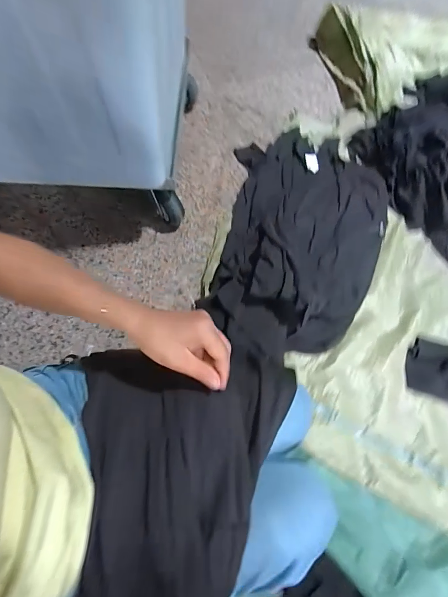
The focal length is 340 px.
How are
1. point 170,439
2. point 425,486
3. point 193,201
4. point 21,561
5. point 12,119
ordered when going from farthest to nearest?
point 193,201
point 425,486
point 12,119
point 170,439
point 21,561

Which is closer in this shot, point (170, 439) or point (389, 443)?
point (170, 439)

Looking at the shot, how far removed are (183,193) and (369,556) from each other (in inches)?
42.04

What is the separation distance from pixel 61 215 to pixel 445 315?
1.156 metres

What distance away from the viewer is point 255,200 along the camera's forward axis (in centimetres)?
97.4

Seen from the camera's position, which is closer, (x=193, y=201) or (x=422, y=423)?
(x=422, y=423)

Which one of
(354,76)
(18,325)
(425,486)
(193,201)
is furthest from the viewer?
(354,76)

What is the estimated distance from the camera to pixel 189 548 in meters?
0.352

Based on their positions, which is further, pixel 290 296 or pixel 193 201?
pixel 193 201

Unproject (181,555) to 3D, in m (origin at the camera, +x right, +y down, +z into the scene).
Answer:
(-0.044, 0.265, 0.349)

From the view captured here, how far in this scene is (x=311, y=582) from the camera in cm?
65.8

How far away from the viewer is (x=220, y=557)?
1.140ft

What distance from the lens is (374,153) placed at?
1.058 meters

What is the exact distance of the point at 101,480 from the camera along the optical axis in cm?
38.6

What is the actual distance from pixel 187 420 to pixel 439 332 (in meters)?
0.780

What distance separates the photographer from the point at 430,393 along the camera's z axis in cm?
82.8

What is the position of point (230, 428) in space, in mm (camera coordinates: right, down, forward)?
(8, 158, 411)

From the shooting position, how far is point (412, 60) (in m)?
1.216

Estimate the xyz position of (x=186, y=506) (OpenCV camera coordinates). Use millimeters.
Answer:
(-42, 228, 372)

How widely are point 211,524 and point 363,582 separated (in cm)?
53.2

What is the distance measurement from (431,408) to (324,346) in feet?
0.930

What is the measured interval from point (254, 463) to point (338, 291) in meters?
0.583

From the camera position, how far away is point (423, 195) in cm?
93.2
